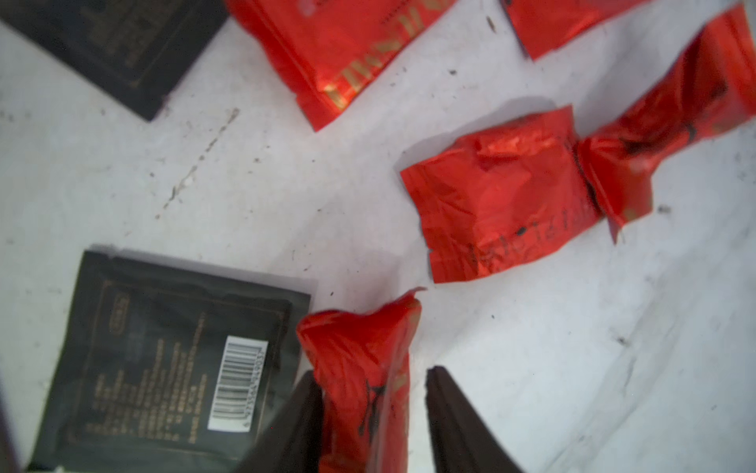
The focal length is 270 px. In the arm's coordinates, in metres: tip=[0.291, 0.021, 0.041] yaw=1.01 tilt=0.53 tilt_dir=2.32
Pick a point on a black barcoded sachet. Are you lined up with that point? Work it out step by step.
Black barcoded sachet: at (164, 361)
Spot straight below the gripper: (375, 382)
Error right in the image ≈ -0.082 m
Error up in the image ≈ 0.001 m
Image right, in the arm's axes = (cos(yaw), sin(yaw)) = (cos(1.01), sin(1.01)) = (0.532, 0.847)
Image up, in the arm's axes = (-sin(yaw), cos(yaw)) = (-0.847, 0.532)
Move = error right × image right + error up × image up = -0.082 × (0.532, 0.847) + 0.001 × (-0.847, 0.532) = (-0.044, -0.069) m
Goal = tip + move = (0.291, 0.021) + (-0.044, -0.069) = (0.247, -0.048) m
Length of the move = √((-0.044)² + (-0.069)²) = 0.082 m
Lined up (within 0.02 m)? 0.082 ≥ 0.02, so no
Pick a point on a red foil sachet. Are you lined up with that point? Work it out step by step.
Red foil sachet: at (360, 339)
Spot straight below the gripper: (375, 382)
Error right in the image ≈ -0.007 m
Error up in the image ≈ 0.019 m
Image right, in the arm's axes = (cos(yaw), sin(yaw)) = (cos(1.01), sin(1.01)) = (0.532, 0.847)
Image up, in the arm's axes = (-sin(yaw), cos(yaw)) = (-0.847, 0.532)
Move = error right × image right + error up × image up = -0.007 × (0.532, 0.847) + 0.019 × (-0.847, 0.532) = (-0.020, 0.004) m
Goal = tip + move = (0.291, 0.021) + (-0.020, 0.004) = (0.271, 0.025) m
Length of the move = √((-0.020)² + 0.004²) = 0.02040 m
Lined up (within 0.02 m)? 0.02040 ≥ 0.02, so no
